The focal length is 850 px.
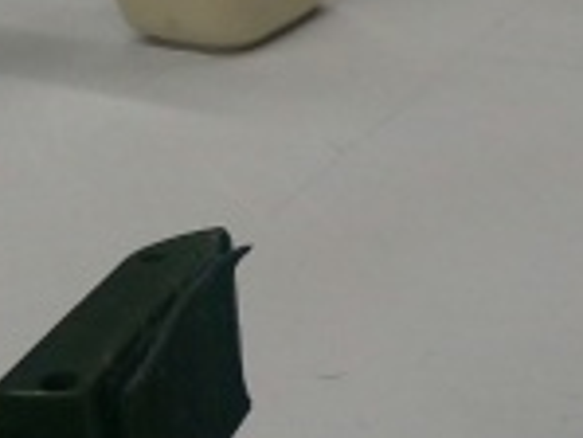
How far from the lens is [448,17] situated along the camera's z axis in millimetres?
392

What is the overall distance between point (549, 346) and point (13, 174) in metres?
0.21

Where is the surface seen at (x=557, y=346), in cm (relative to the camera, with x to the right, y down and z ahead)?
(6.2, 3.0, 19.2)

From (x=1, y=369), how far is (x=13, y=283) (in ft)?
0.13

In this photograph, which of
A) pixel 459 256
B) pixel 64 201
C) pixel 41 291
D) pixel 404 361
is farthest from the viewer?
pixel 64 201

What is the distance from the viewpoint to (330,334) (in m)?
0.21

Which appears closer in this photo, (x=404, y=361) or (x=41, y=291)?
(x=404, y=361)

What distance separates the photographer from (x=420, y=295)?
21.8 centimetres

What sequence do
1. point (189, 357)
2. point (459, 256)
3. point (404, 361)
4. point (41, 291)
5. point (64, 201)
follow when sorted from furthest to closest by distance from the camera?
1. point (64, 201)
2. point (41, 291)
3. point (459, 256)
4. point (404, 361)
5. point (189, 357)

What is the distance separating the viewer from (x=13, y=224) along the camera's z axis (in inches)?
11.41

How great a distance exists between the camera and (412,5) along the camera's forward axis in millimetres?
409

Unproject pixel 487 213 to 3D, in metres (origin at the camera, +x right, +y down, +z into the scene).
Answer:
(0.058, -0.002, 0.246)

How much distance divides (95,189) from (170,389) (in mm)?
228

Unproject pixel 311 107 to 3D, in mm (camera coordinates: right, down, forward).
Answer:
(9, -42, 328)

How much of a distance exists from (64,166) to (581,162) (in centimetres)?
18.0

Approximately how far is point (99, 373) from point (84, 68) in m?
0.35

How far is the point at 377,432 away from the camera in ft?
0.59

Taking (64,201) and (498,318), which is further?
(64,201)

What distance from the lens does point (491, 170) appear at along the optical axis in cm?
26.6

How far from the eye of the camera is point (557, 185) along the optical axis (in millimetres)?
251

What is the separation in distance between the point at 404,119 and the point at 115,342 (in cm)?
24.2

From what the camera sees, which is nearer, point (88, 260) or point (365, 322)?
point (365, 322)

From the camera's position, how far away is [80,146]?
33.2 cm
